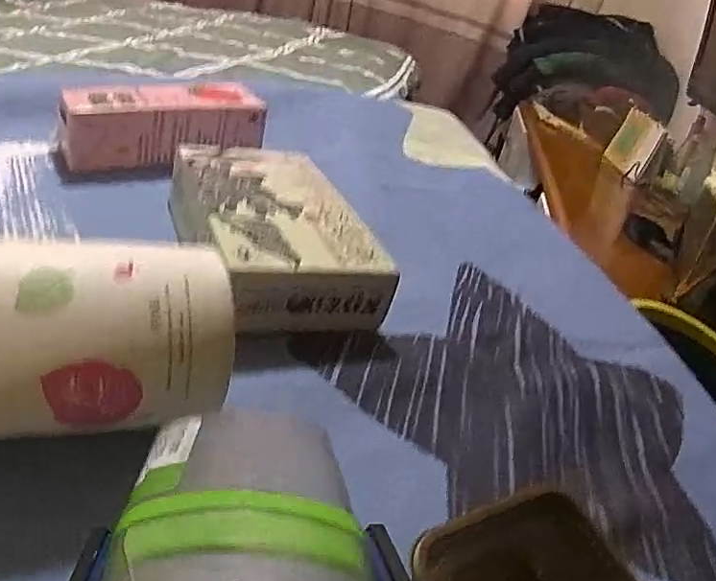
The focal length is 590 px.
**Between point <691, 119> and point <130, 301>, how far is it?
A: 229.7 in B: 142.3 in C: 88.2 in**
C

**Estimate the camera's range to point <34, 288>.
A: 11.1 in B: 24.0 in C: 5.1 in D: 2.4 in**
C

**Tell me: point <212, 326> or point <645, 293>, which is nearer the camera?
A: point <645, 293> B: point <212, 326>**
B

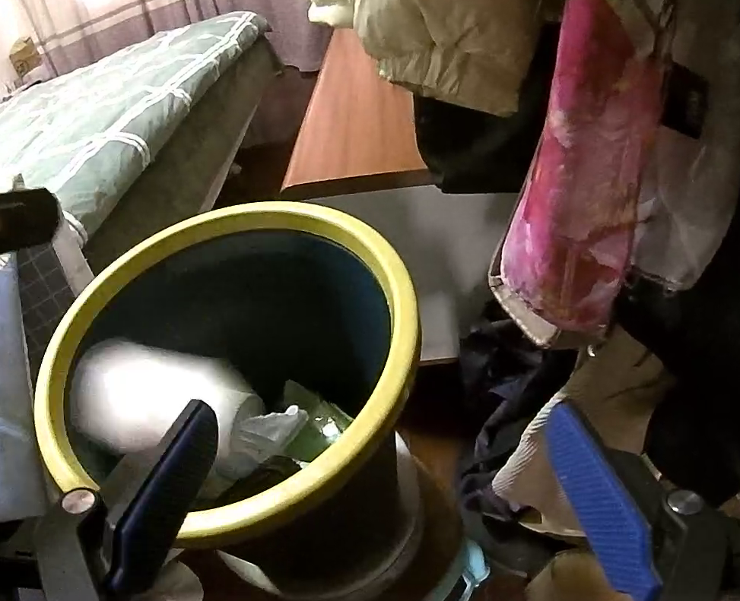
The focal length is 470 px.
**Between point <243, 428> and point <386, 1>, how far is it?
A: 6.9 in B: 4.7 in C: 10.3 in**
C

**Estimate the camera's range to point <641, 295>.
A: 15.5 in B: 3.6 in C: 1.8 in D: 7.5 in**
D

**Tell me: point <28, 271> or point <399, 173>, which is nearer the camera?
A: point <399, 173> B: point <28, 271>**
B

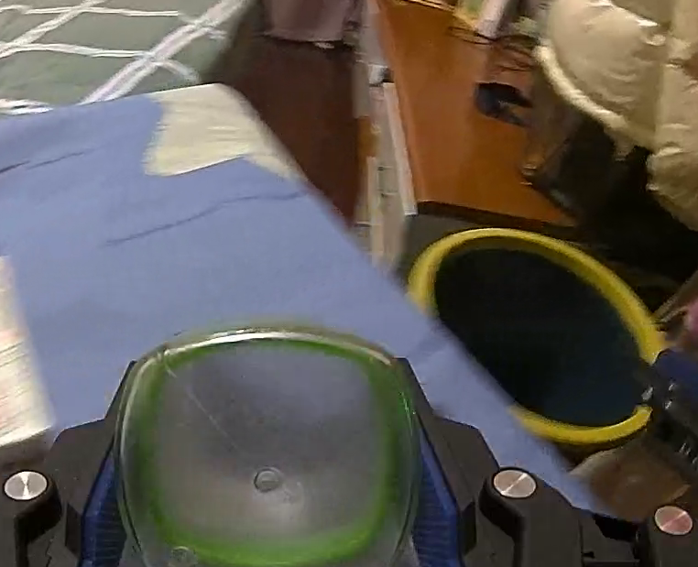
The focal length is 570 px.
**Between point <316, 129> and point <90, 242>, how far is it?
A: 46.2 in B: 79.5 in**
B

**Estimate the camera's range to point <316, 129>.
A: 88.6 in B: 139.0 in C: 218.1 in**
A

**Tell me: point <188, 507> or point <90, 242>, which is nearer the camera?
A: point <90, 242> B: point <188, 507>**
B

